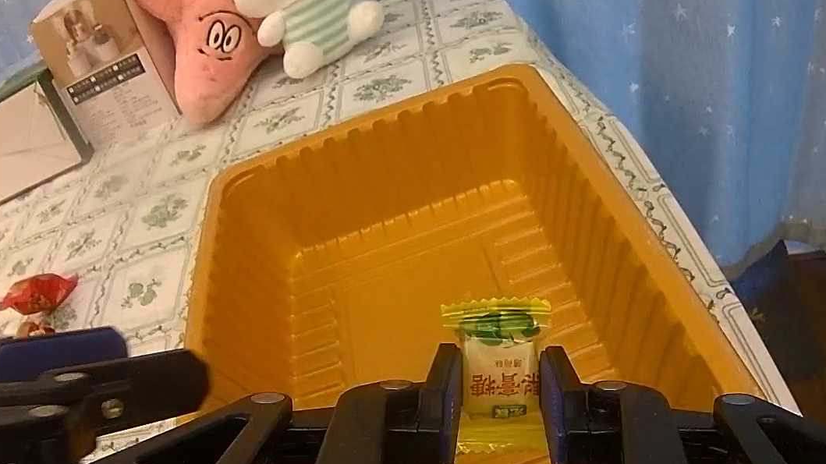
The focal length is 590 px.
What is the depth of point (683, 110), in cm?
90.1
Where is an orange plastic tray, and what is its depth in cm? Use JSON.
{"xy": [243, 243], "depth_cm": 32.8}
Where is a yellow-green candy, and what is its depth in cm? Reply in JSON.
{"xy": [497, 364], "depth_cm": 14.3}
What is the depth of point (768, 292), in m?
1.160
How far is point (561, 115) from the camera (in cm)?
31.0
